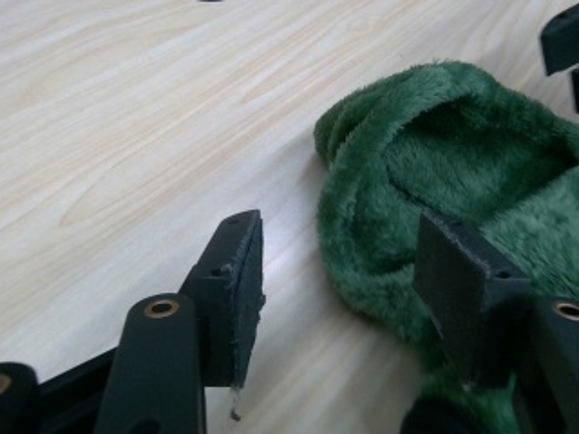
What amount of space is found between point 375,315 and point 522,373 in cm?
7.6

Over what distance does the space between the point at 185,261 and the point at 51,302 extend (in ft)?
0.156

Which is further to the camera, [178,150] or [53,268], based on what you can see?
[178,150]

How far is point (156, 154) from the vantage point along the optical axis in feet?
0.589

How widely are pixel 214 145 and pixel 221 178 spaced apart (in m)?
0.019

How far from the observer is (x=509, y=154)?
0.157 metres

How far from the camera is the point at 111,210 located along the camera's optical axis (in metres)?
0.163

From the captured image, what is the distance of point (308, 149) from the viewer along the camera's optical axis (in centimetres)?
19.1

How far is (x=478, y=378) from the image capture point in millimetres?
74

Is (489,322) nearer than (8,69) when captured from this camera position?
Yes

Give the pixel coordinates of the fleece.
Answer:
(503, 201)

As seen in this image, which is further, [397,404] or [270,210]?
[270,210]

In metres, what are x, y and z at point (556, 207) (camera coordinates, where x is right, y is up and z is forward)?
(0.088, 0.003, 0.126)

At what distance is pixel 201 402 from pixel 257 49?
8.26 inches

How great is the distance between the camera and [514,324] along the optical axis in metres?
0.071

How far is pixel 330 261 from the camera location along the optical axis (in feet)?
0.483

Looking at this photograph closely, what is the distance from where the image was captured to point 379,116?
0.425ft

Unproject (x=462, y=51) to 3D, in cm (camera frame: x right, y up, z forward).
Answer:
(11.1, 10.6, 24.6)
